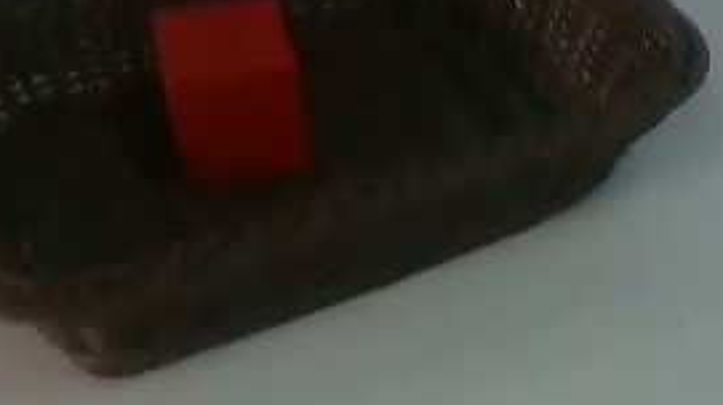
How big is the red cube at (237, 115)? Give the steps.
Real size ≈ 6.8 cm
Edge pixels: (217, 4), (249, 180)
Size in the image = sqrt((249 - 217)^2 + (180 - 4)^2) = 179 px
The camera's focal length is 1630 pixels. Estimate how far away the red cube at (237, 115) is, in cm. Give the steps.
Depth = focal length * real size / size in the image = 1630 * 6.8 / 179 = 61.9 cm
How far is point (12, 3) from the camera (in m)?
0.65
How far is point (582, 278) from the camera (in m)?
0.64
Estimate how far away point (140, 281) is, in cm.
53.7
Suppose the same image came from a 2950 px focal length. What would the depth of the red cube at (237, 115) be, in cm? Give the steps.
Depth = focal length * real size / size in the image = 2950 * 6.8 / 179 = 112.1 cm
